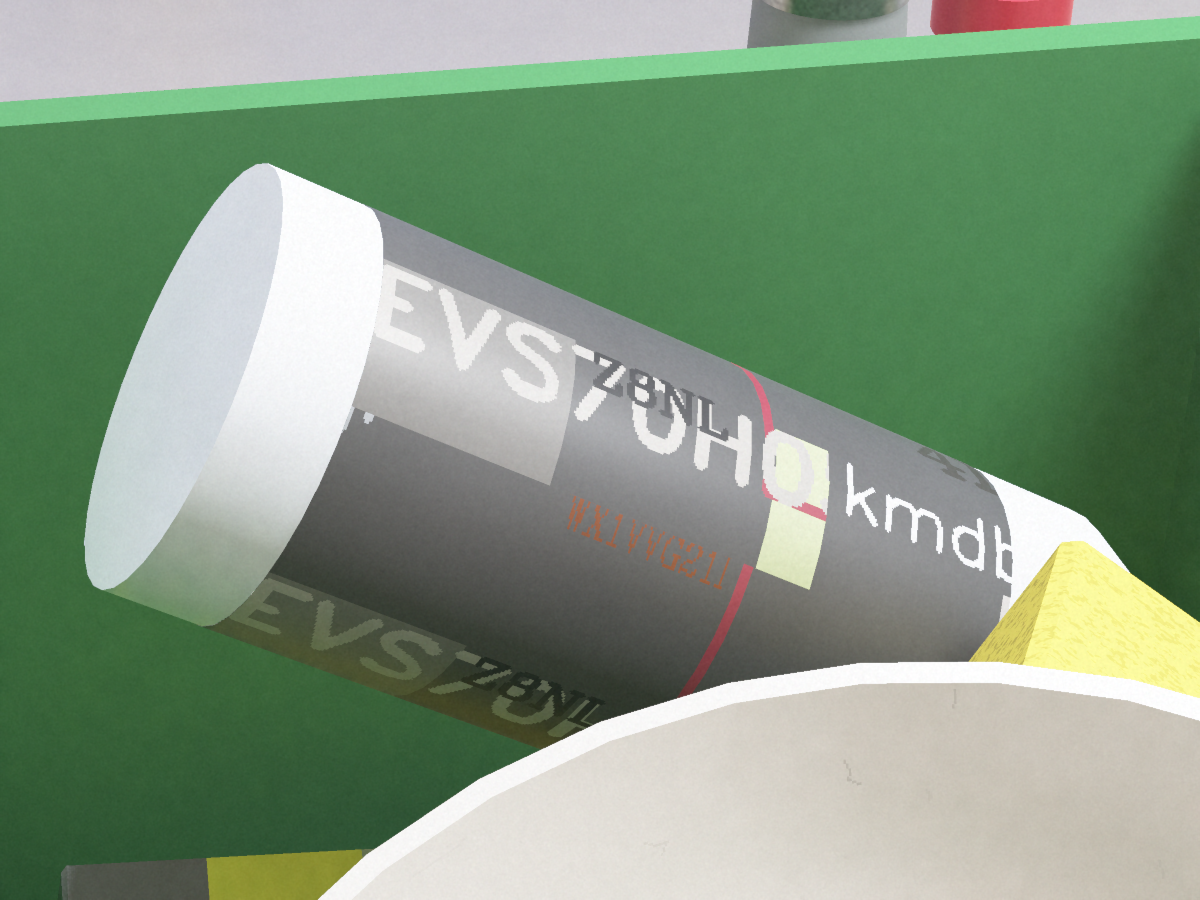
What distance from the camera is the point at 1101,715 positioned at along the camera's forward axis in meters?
0.344

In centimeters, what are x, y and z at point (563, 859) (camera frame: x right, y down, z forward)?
(-0.4, 4.9, 34.8)

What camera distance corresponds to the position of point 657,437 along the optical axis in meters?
0.399

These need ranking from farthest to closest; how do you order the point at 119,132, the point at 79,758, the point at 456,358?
the point at 79,758
the point at 119,132
the point at 456,358

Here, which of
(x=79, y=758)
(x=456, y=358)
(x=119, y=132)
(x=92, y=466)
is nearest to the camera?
(x=456, y=358)

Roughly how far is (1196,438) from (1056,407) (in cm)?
2.8

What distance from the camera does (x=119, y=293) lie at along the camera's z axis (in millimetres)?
487

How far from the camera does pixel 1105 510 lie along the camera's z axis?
0.561m

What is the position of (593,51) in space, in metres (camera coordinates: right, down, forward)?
(-0.007, -0.413, 3.012)

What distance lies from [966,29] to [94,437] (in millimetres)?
218

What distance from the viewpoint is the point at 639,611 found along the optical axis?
0.397 m

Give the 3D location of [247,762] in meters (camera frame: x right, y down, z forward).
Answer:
(-0.066, 0.059, 0.546)

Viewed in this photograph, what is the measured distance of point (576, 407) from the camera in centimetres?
39.4

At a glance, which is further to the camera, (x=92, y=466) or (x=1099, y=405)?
(x=1099, y=405)

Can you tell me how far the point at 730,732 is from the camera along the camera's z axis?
34.8cm

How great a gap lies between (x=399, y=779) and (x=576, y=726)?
0.505 feet

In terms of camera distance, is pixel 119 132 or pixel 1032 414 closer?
pixel 119 132

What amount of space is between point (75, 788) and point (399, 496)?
18.2 cm

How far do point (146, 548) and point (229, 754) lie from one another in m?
0.166

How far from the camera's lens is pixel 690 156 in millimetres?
498

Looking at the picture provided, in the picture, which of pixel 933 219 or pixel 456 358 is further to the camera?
pixel 933 219

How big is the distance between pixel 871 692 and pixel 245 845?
23.7 cm

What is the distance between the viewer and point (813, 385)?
53.0cm
